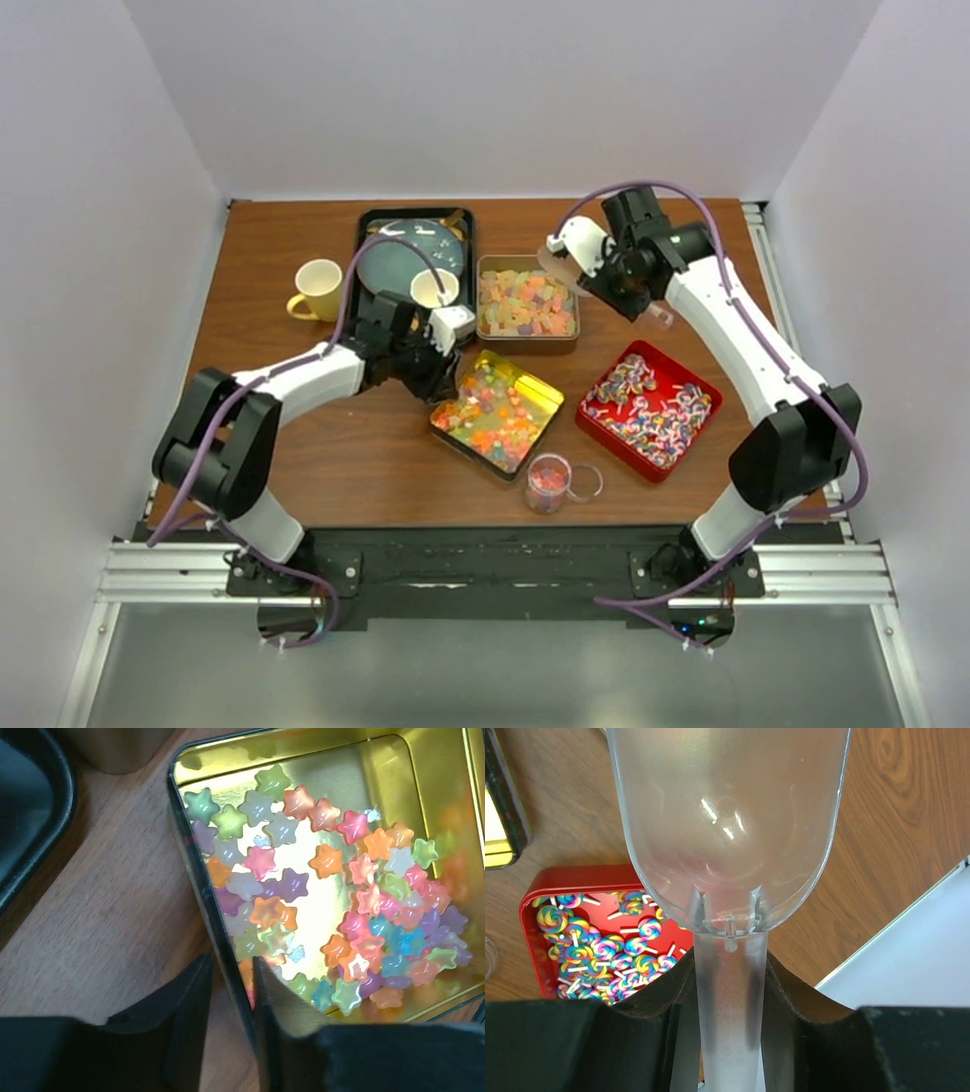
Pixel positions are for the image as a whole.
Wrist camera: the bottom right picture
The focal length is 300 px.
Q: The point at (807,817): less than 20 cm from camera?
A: Yes
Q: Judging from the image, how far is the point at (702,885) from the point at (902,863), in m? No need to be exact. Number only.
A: 0.44
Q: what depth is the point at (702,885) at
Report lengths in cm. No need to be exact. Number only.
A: 9
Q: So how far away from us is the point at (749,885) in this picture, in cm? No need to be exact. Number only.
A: 9
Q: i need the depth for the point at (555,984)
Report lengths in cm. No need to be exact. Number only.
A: 32
